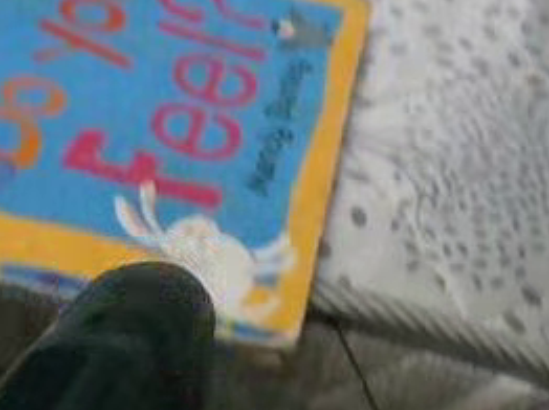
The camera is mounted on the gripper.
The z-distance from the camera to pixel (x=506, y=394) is 24 cm.
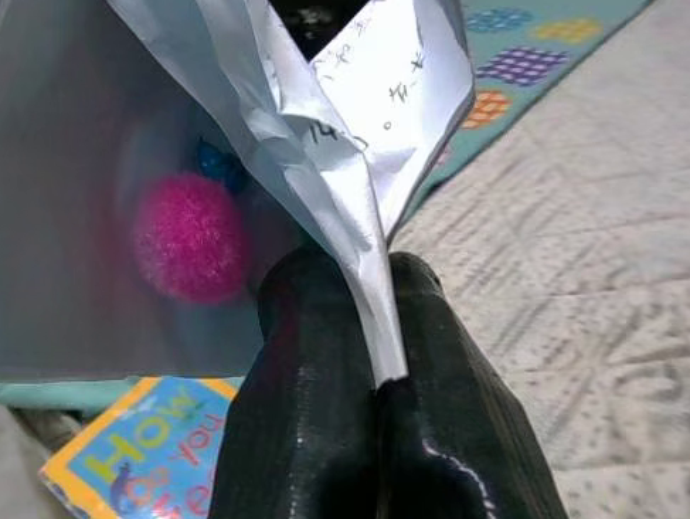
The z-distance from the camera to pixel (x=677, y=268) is 59 cm.
